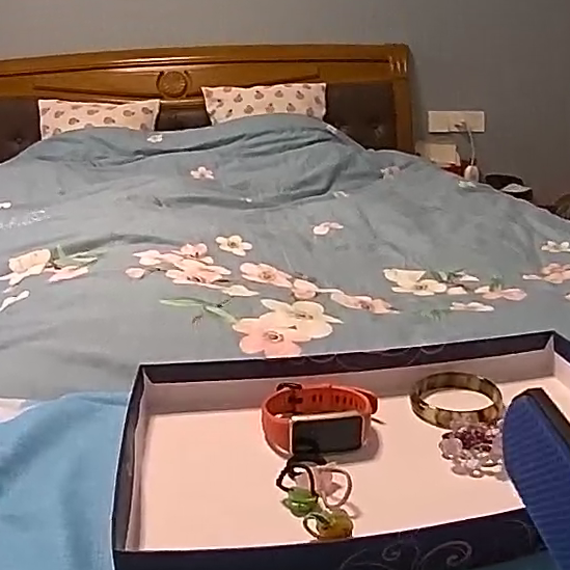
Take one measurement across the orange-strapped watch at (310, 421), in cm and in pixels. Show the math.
Real size ≈ 6.2 cm
Endpoints: (262, 421), (370, 421)
Size in the image = 370 - 262 = 108 px
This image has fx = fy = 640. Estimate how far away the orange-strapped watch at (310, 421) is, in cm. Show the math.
Distance = focal length × real size / size in the image = 640 × 6.2 / 108 = 36.7 cm
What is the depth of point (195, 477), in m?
0.330
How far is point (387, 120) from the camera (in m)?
2.388
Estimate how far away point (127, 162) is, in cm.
197.4
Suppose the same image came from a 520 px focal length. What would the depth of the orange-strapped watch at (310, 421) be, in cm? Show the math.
Distance = focal length × real size / size in the image = 520 × 6.2 / 108 = 29.9 cm
